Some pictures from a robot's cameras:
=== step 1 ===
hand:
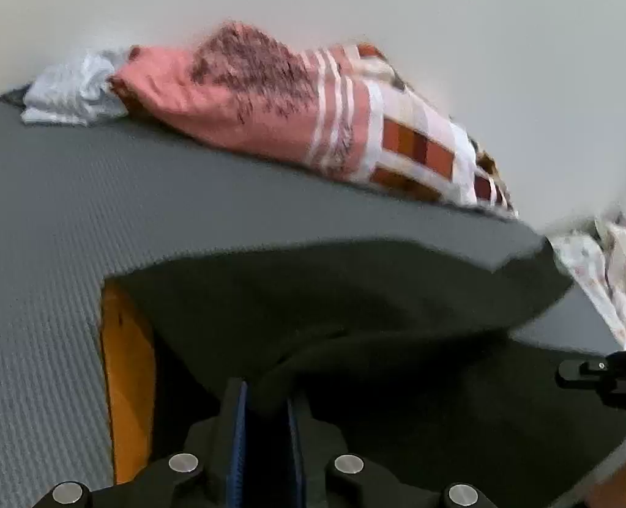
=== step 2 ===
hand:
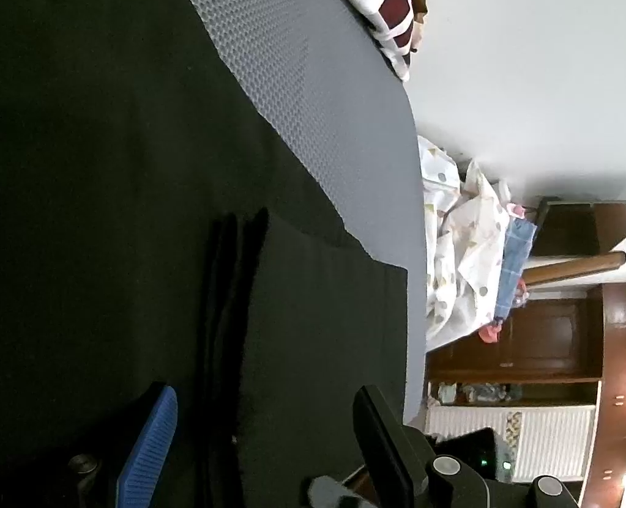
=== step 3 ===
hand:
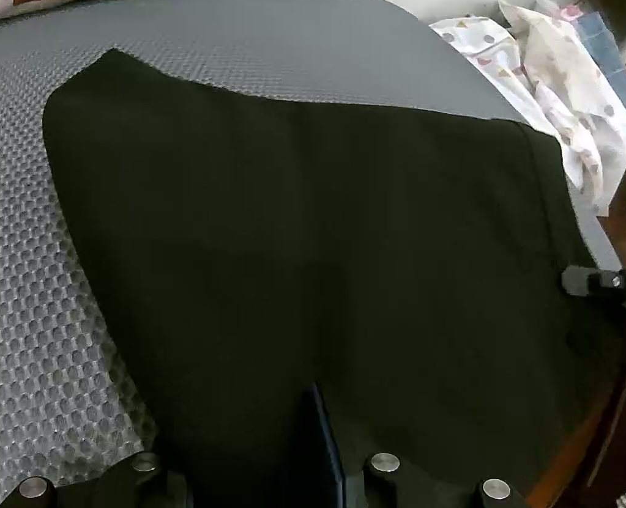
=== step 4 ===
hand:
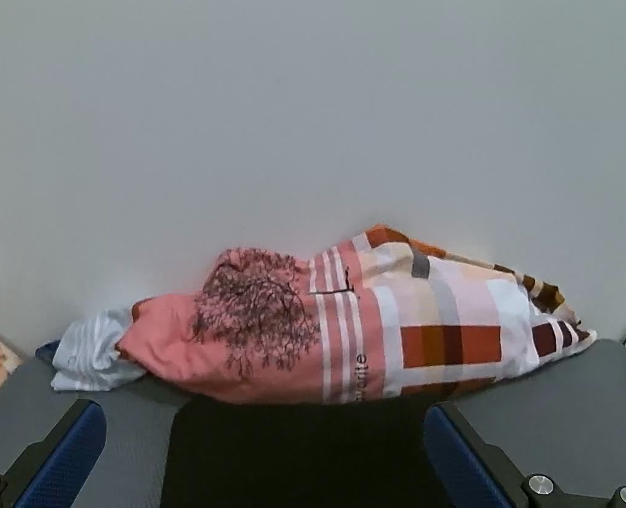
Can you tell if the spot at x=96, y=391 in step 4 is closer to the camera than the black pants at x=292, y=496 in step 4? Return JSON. {"value": false}
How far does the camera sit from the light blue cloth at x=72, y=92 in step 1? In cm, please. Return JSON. {"value_cm": 38.7}
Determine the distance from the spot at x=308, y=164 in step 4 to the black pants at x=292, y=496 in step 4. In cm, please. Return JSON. {"value_cm": 43.9}
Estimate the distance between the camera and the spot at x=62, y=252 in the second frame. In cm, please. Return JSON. {"value_cm": 8.6}
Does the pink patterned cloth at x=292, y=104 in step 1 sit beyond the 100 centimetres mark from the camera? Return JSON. {"value": false}
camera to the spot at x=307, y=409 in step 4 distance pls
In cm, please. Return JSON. {"value_cm": 38.7}
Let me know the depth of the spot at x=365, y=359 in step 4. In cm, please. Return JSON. {"value_cm": 43.9}
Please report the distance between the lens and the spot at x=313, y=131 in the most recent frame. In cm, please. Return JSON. {"value_cm": 53.9}
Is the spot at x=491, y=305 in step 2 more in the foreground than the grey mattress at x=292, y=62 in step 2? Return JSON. {"value": false}
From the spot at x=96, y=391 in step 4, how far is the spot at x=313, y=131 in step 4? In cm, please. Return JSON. {"value_cm": 49.2}
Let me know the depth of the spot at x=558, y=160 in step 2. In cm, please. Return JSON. {"value_cm": 104.7}
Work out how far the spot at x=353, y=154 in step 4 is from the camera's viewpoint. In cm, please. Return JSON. {"value_cm": 55.7}
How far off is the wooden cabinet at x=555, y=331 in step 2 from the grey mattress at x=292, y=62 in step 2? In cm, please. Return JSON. {"value_cm": 411.3}
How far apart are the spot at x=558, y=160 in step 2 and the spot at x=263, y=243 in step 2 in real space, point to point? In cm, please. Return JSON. {"value_cm": 126.8}
